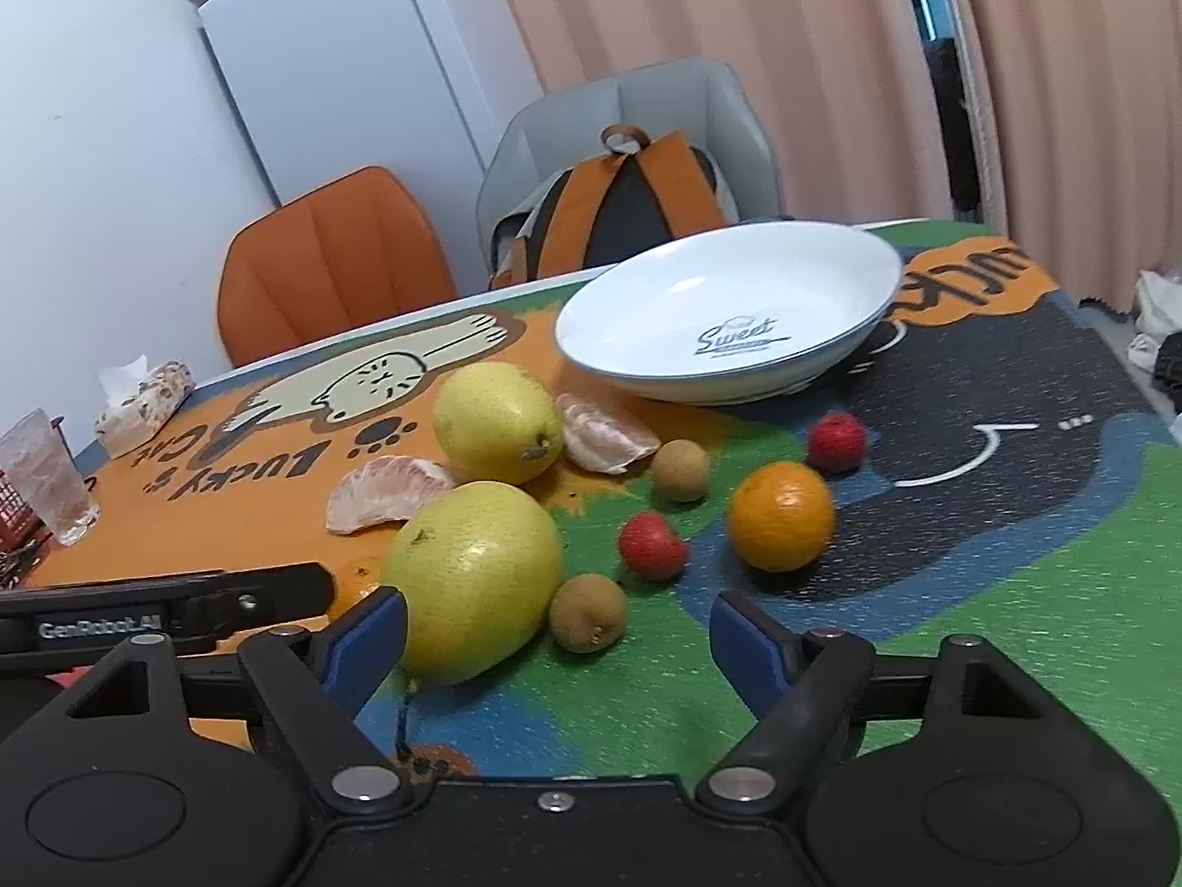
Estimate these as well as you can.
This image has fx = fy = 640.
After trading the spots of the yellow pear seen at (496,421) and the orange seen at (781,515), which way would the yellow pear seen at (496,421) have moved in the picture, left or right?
Right.
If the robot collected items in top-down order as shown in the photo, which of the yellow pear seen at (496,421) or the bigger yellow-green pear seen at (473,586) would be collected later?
The bigger yellow-green pear.
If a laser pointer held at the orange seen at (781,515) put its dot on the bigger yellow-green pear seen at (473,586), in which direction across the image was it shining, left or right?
Left.
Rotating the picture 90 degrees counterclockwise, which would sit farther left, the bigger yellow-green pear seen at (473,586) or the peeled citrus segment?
The peeled citrus segment.
